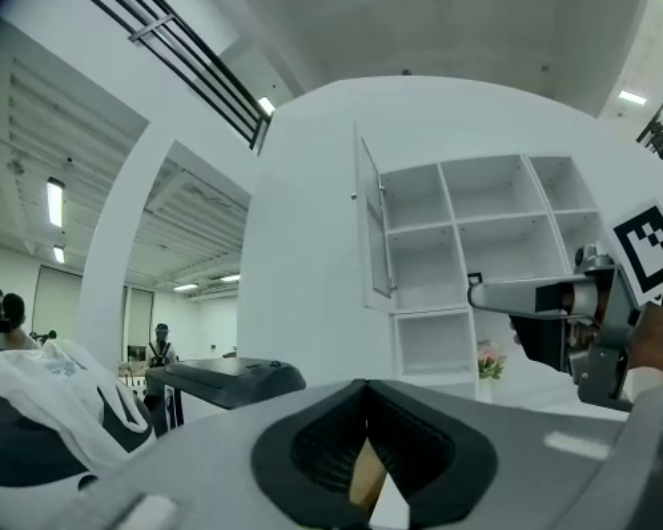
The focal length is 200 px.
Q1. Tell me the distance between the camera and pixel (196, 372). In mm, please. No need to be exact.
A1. The picture puts pixel (196, 372) at a depth of 614 mm.

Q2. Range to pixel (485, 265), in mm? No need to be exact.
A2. In camera coordinates, pixel (485, 265) has a depth of 763 mm.

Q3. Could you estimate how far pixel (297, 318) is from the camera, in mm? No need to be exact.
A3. From the viewpoint of this photo, pixel (297, 318) is 1131 mm away.

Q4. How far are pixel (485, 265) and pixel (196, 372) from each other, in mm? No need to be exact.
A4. In the real scene, pixel (485, 265) and pixel (196, 372) are separated by 1271 mm, point to point.

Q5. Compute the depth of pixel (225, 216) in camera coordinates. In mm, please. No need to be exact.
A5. Pixel (225, 216) has a depth from the camera of 2332 mm.

